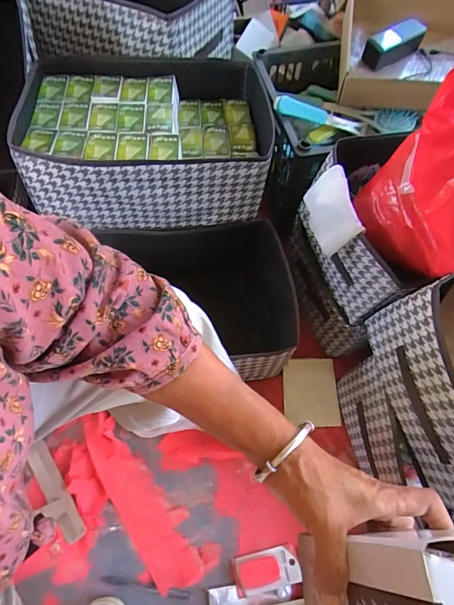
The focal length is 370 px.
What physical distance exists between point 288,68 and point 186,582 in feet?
3.700

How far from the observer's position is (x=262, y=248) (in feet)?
2.466

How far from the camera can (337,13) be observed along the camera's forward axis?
113.1 centimetres

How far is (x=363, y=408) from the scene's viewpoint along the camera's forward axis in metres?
0.660

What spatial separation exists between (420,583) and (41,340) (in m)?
0.262

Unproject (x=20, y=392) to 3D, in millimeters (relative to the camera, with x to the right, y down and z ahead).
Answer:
(-146, 64, 262)

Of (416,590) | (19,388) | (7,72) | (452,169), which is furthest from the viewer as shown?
(7,72)

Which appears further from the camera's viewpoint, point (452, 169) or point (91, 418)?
point (91, 418)

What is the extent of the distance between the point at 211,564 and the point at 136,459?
0.219m

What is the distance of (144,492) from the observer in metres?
0.685

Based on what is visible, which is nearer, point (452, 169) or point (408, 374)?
point (452, 169)

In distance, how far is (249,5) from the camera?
112.0cm

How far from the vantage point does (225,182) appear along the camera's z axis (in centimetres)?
64.5

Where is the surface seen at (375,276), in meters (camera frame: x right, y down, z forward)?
(0.227, -0.040, 0.568)

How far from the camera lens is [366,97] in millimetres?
838

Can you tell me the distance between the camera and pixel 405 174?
0.538 metres

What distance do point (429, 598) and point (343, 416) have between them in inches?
22.38

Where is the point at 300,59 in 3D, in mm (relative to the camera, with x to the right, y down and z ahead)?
(184, -605, 926)

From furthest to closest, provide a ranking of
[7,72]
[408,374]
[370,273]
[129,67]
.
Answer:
[129,67] > [7,72] > [370,273] > [408,374]

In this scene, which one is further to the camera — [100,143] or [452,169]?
[100,143]

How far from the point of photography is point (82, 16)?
0.736 metres

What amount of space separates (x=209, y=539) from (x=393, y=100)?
0.986 meters

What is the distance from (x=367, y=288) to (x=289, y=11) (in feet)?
3.390
